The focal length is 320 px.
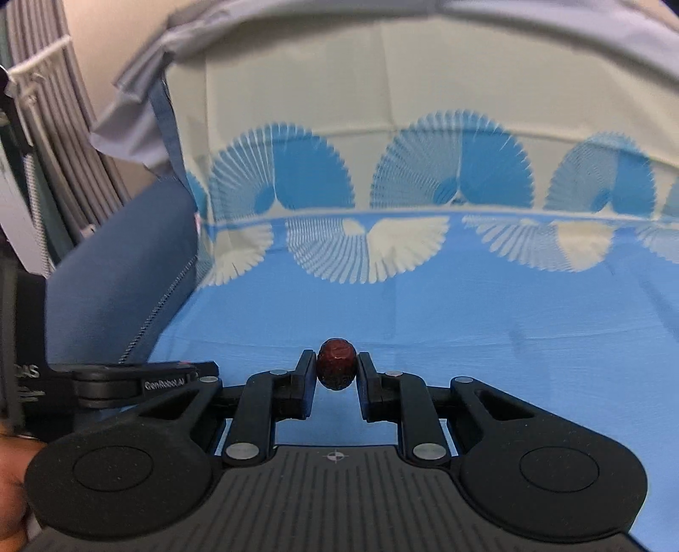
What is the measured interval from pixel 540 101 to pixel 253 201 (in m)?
0.512

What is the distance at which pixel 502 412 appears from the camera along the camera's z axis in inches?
2.91

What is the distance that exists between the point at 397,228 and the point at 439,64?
0.893ft

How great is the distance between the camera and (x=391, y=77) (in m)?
0.397

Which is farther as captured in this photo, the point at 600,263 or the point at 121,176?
the point at 121,176

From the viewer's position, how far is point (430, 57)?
369 millimetres

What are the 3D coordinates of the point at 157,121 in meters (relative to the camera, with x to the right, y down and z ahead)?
(-0.359, -0.327, 0.502)

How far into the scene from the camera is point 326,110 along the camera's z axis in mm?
442

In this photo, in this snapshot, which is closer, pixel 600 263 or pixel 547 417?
pixel 547 417

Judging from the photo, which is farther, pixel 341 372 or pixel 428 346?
pixel 428 346

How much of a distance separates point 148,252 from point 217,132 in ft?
0.767

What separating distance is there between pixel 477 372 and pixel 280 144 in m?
0.437

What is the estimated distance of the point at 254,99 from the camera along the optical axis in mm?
448

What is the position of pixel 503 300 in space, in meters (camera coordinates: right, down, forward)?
(0.201, 0.019, 0.348)

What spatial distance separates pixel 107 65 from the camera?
55.7cm

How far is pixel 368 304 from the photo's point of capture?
15.69 inches

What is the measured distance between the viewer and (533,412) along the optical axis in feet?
0.214
